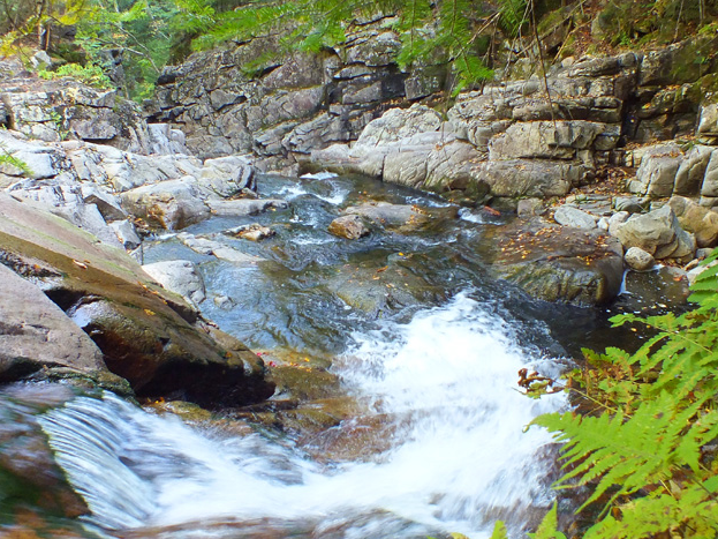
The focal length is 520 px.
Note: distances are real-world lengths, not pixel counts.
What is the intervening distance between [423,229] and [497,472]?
8236 mm

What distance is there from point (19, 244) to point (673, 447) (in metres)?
5.84

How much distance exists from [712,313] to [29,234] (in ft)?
21.5

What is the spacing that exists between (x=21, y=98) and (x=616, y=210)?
1869 centimetres

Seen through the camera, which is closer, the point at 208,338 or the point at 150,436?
the point at 150,436

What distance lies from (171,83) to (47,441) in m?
27.8

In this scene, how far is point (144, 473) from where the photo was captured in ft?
11.3

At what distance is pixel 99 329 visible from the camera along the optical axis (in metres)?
4.48

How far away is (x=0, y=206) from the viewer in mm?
6723

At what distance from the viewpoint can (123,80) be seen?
83.5ft

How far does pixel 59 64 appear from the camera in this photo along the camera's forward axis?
68.1ft

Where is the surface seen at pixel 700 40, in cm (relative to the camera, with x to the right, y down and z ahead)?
(736, -493, 1102)

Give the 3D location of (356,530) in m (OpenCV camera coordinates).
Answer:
(-0.01, 1.59, 3.18)

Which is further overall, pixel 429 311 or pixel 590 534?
pixel 429 311

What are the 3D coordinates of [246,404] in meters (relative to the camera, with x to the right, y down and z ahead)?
(-1.14, 1.35, 5.21)

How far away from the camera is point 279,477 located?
3.92 meters

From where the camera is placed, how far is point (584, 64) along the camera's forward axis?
1266 centimetres

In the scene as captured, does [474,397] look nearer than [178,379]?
No

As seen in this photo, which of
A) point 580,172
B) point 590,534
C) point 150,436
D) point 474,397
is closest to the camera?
point 590,534

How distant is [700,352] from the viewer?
2.11 meters

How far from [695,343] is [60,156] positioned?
15.0 m

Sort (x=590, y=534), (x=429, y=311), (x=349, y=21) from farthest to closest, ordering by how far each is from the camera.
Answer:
(x=429, y=311) → (x=349, y=21) → (x=590, y=534)

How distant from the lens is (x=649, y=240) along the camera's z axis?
9.35m
